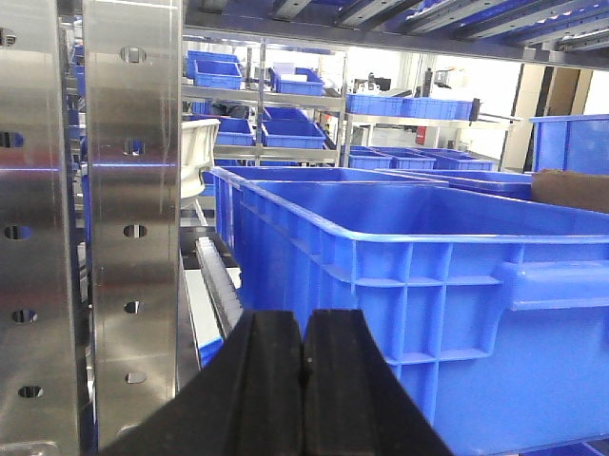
Prompt: I want to know how far the surface at x=303, y=437 is from the camera. In meters, please.
Response: 0.073

Prompt: Compared with the surface at x=490, y=255, is the surface at x=247, y=21 farther from the camera?
Response: Yes.

Prompt: For this image, determine the depth of the surface at x=245, y=422. In meters, please.
Response: 0.074

